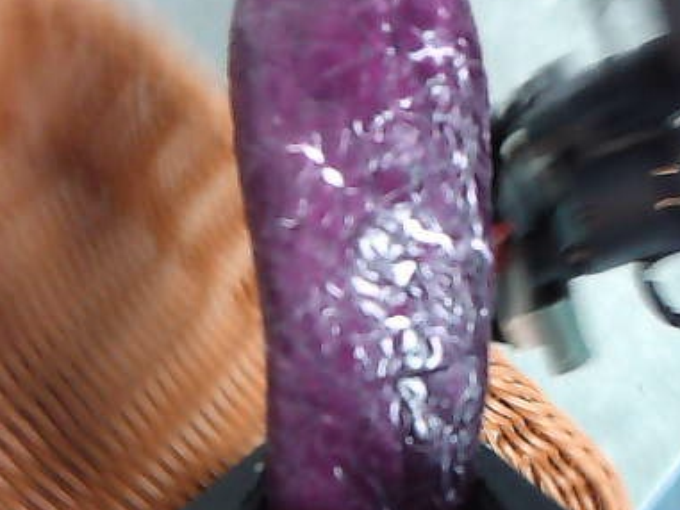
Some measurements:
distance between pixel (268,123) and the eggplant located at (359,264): 1.9 cm.
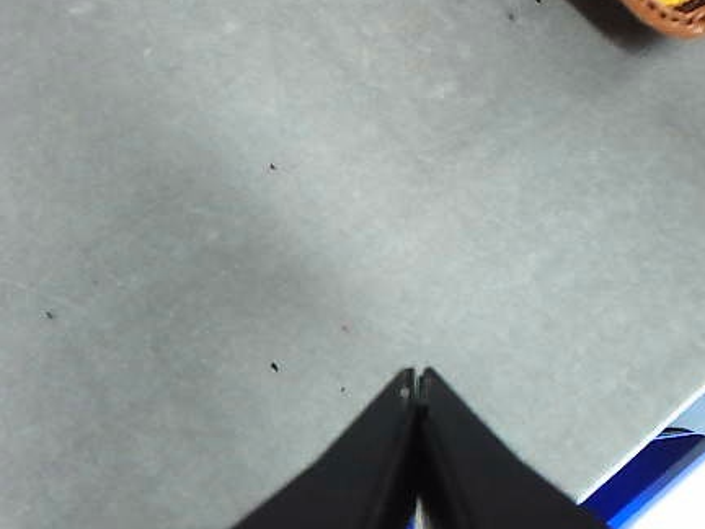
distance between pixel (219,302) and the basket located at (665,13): 30.6 cm.
